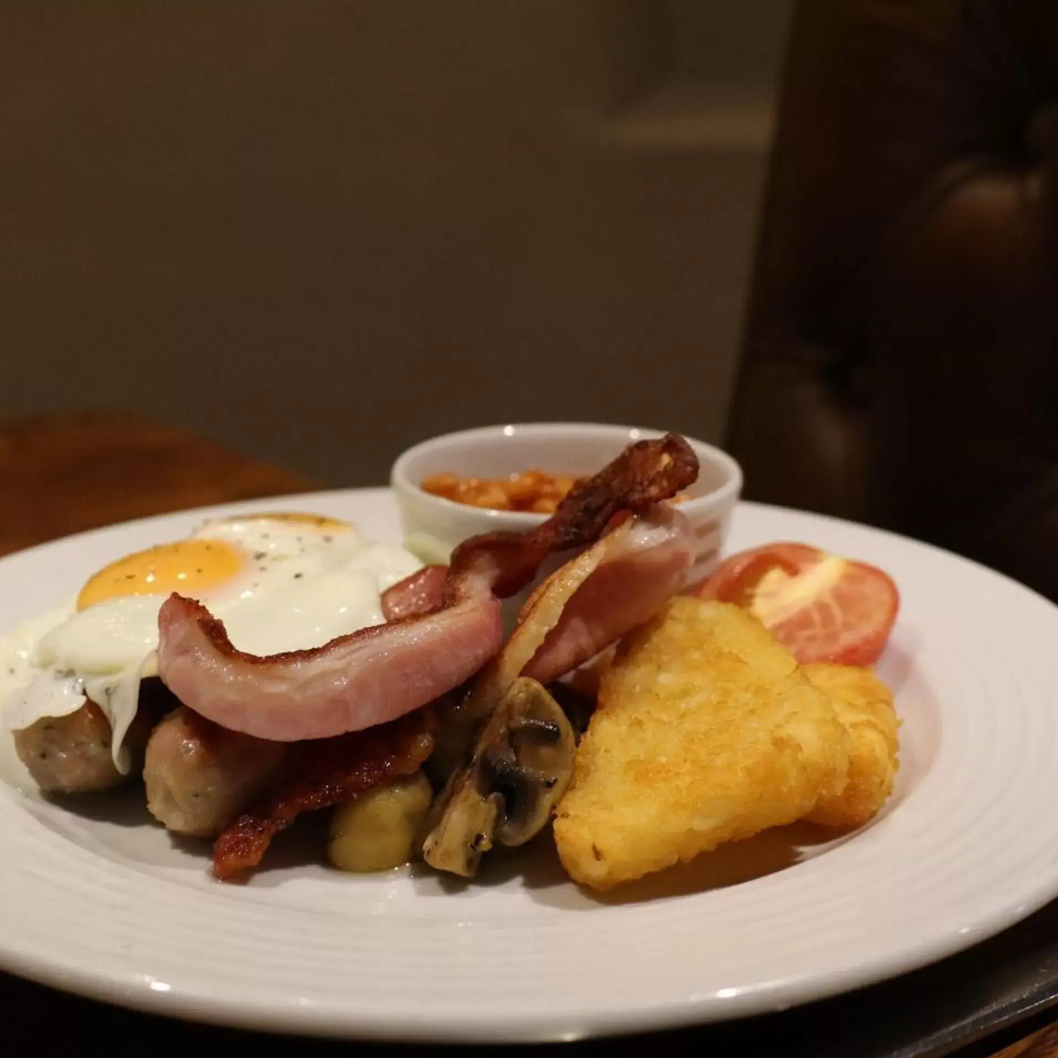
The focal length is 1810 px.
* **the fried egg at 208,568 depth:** 446 mm.
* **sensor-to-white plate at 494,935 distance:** 314 mm.
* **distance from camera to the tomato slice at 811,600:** 448 mm.
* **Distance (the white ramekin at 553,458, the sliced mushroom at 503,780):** 167 mm.
